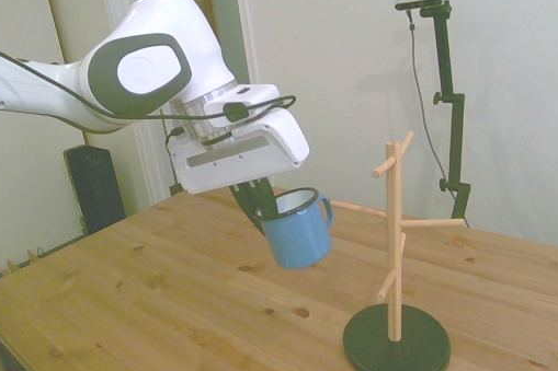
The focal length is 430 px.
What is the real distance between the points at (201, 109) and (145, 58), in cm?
9.3
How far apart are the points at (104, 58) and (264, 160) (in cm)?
21.4
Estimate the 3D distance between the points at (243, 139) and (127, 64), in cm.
16.5
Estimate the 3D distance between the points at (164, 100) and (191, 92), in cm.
4.4
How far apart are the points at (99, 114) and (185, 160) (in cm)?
15.0
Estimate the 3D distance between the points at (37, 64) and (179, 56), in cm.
17.7
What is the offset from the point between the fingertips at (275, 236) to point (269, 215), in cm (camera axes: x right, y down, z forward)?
-0.8, -3.5, -2.4
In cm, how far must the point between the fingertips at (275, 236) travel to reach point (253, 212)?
4.8
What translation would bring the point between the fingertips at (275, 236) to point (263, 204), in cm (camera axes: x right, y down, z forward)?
-1.5, -5.0, -2.7
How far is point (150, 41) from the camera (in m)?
0.459
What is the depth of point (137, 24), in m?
0.478
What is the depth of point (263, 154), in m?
0.528
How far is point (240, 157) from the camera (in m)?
0.545
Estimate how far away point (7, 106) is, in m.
0.482
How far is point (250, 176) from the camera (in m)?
0.553
